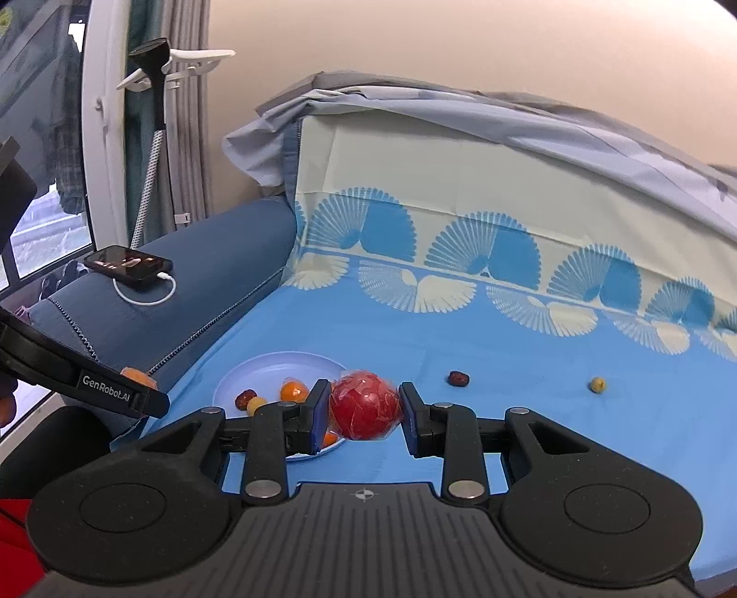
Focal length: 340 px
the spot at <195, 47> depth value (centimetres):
80.8
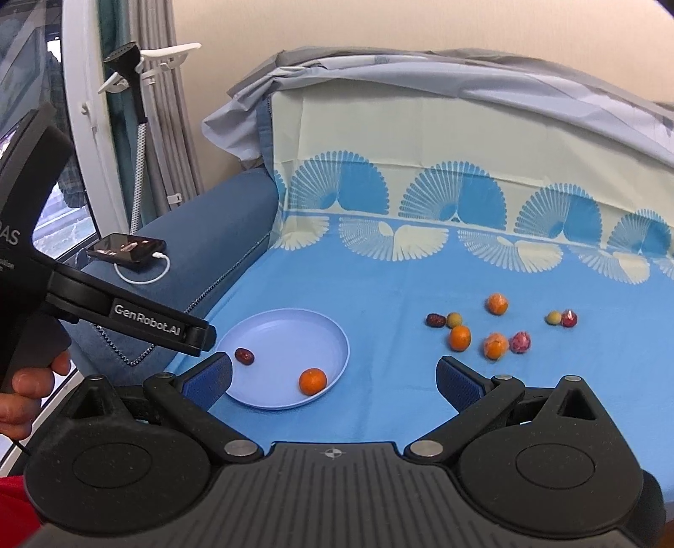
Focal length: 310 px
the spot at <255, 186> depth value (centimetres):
76.9
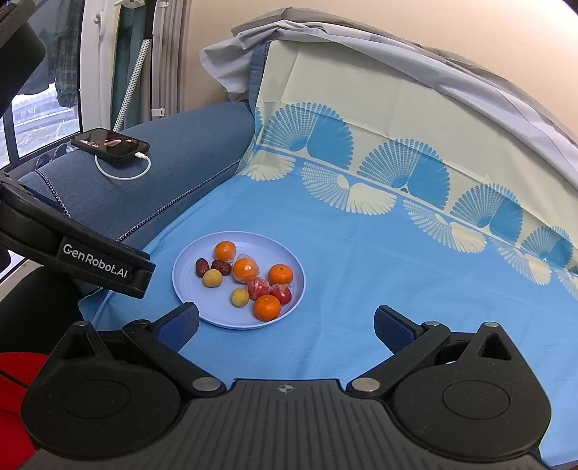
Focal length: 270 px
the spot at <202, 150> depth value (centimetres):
53.9
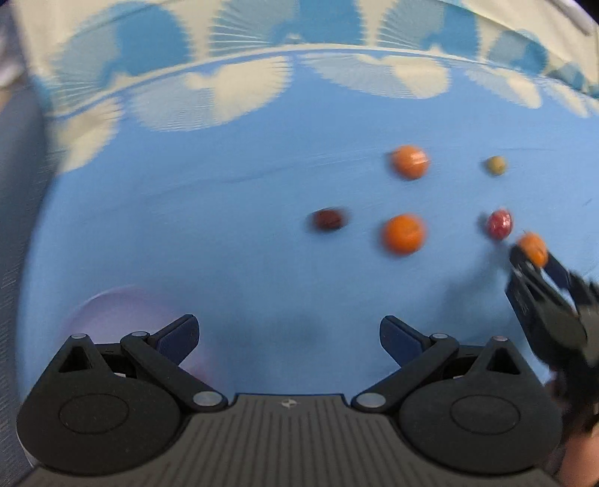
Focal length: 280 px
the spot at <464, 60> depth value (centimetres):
41.4
